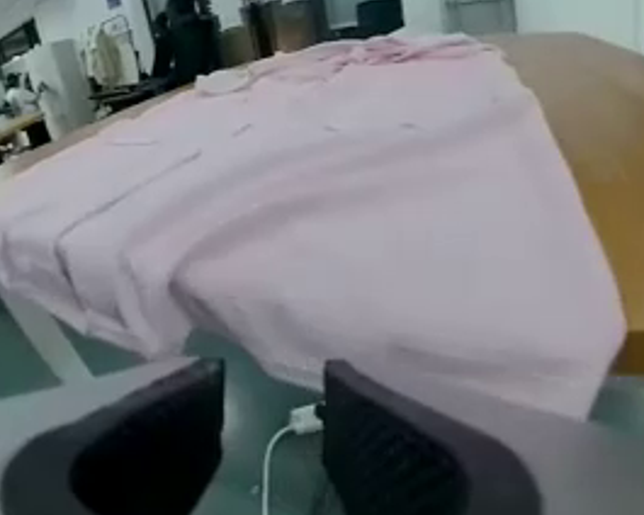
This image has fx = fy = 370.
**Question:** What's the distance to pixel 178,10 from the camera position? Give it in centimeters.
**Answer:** 139.1

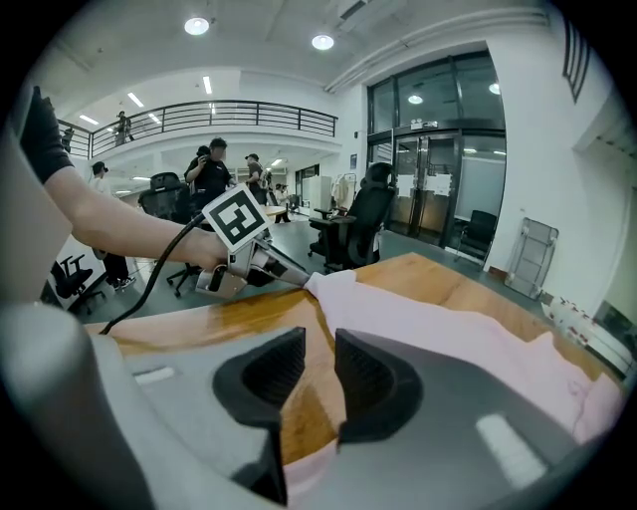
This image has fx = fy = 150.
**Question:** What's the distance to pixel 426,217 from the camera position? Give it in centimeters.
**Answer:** 298.4

